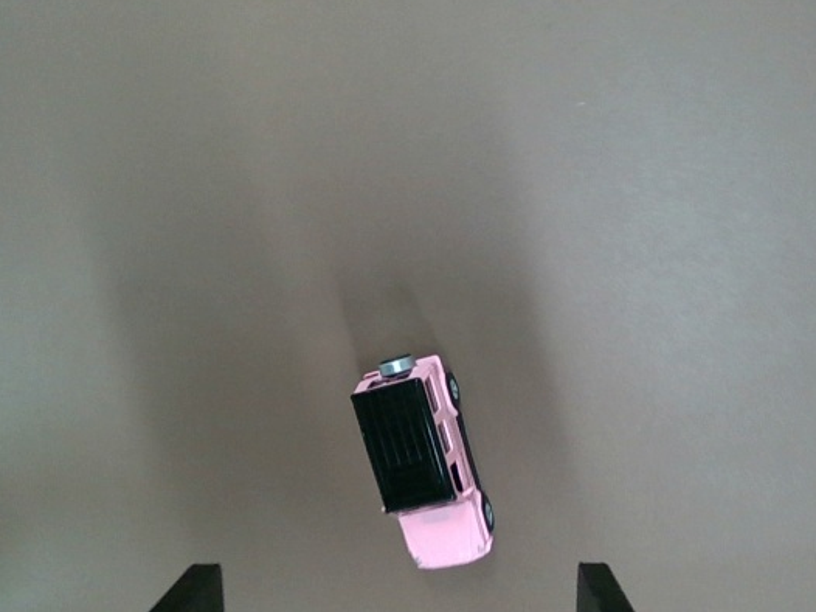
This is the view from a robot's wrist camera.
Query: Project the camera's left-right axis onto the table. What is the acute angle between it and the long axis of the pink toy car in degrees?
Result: 73
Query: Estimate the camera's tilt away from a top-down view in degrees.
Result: 16
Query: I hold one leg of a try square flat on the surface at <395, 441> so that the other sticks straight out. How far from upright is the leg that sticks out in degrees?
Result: 2
